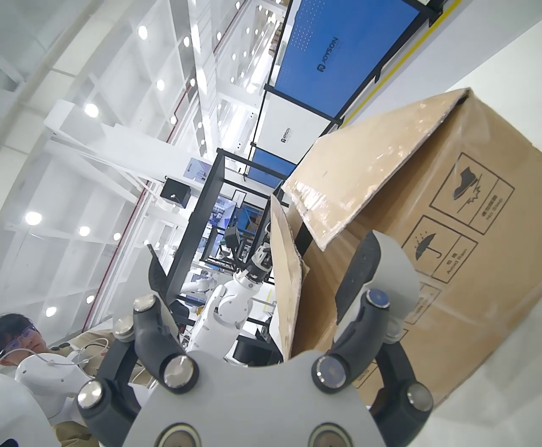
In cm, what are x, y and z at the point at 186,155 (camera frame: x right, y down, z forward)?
(-153.9, -141.1, 394.7)

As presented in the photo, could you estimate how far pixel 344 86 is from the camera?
2.392m

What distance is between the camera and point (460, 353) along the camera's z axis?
0.167m

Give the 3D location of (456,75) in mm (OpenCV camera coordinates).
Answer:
(1179, -952, 1106)

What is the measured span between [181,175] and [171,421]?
4.386 m

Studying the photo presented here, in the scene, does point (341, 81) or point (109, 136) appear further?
point (109, 136)

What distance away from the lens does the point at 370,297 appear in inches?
2.92

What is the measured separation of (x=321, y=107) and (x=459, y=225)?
325.7 centimetres

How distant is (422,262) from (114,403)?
0.173m

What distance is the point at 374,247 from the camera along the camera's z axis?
0.090 m

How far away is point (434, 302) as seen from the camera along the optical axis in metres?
0.147

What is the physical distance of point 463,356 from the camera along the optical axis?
16.8cm

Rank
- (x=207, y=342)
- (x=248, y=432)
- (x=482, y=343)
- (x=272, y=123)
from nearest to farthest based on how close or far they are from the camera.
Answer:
(x=248, y=432) < (x=482, y=343) < (x=207, y=342) < (x=272, y=123)

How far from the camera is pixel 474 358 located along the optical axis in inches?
6.66

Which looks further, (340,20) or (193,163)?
(193,163)

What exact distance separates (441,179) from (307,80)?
301.3 cm

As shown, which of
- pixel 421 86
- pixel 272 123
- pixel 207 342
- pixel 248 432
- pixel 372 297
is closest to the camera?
pixel 248 432

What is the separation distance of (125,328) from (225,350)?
52.0 centimetres

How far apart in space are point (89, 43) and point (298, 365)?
4.641 metres

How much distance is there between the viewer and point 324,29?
1.854 meters

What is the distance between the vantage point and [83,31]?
263.3 cm

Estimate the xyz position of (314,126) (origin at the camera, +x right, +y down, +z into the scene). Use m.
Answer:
(0.786, -1.607, 3.148)

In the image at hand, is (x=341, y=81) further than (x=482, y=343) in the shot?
Yes
